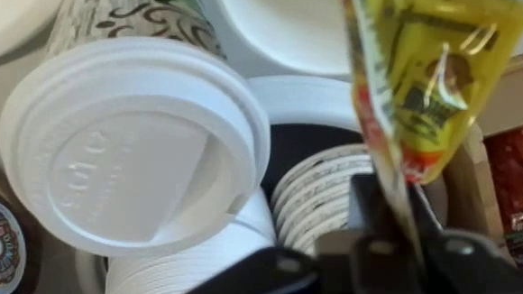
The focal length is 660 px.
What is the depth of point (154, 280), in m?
0.302
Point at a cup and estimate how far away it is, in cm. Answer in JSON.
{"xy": [133, 124], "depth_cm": 20.4}
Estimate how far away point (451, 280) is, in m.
0.116
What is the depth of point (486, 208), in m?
0.346
